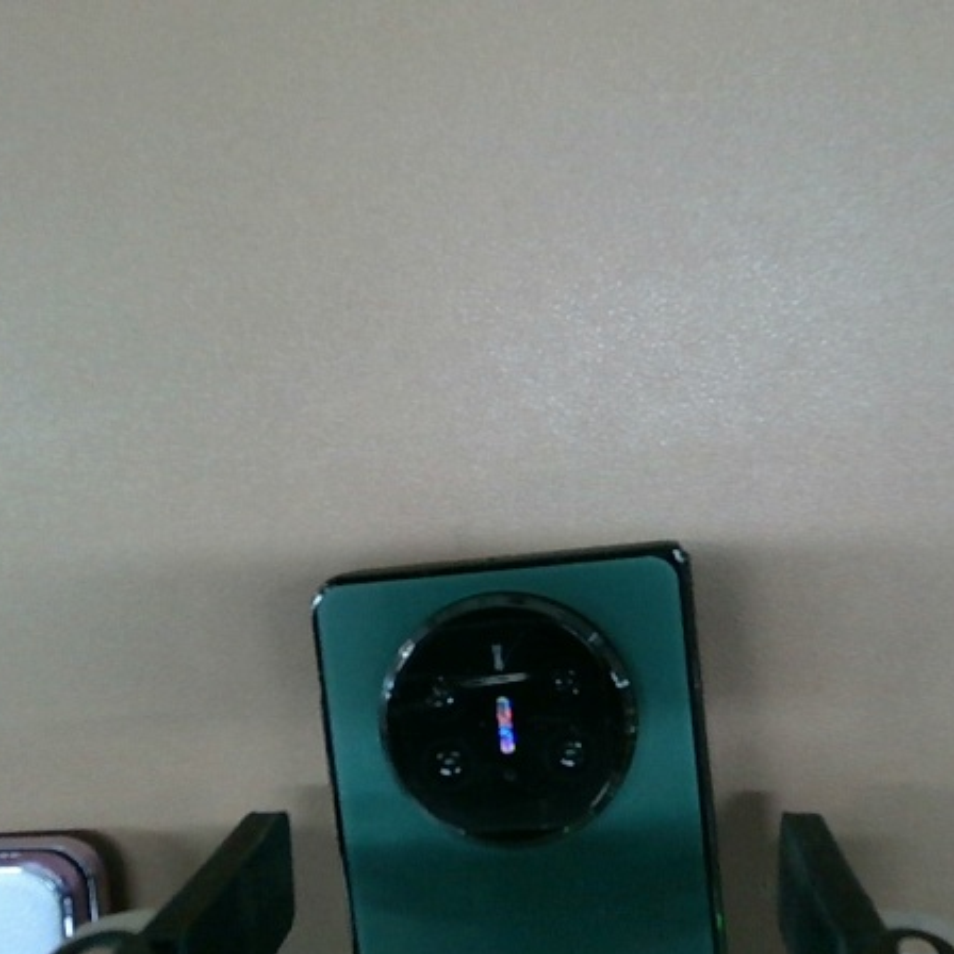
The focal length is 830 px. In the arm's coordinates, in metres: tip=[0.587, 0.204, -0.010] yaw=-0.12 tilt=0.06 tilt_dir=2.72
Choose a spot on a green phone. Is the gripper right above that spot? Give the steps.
Green phone: at (518, 801)
Going straight down, the gripper lands at: (536, 832)
Offset right in the picture ≈ -0.001 m
Offset up in the picture ≈ 0.013 m
Picture right, in the arm's axes = (cos(yaw), sin(yaw)) = (cos(-0.12), sin(-0.12)) = (0.993, -0.120)
Picture up, in the arm's axes = (-sin(yaw), cos(yaw)) = (0.120, 0.993)
Move = offset right × picture right + offset up × picture up = -0.001 × (0.993, -0.120) + 0.013 × (0.120, 0.993) = (0.001, 0.013) m
New position = tip + move = (0.587, 0.204) + (0.001, 0.013) = (0.588, 0.217) m
Distance to move = √(0.001² + 0.013²) = 0.013 m
Lined up (within 0.02 m)? 0.013 < 0.02, so yes
